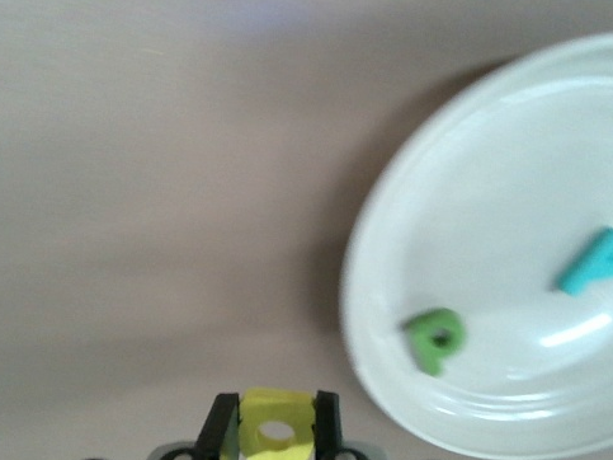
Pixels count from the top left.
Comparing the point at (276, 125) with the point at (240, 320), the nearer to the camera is the point at (276, 125).
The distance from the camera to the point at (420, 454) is 0.272 m.
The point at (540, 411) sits 0.249 m from the camera.
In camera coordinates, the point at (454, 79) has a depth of 0.192 m.
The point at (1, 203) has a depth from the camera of 0.200 m.
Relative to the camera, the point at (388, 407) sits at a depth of 0.222 m.
